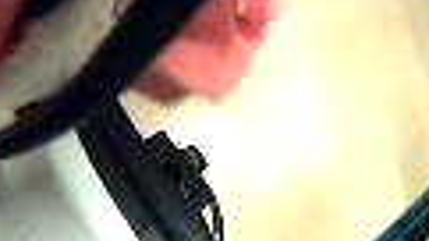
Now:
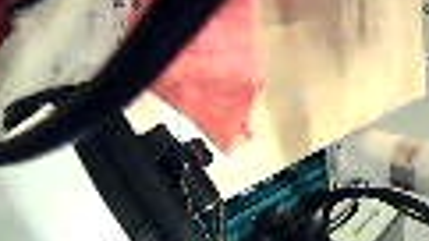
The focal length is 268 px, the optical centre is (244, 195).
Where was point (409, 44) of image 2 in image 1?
out of view
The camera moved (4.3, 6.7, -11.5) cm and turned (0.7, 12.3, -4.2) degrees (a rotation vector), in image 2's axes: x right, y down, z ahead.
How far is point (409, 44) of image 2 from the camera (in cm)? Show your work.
In image 1: out of view, so can't triangulate
Depth by eye ~ 51.1 cm
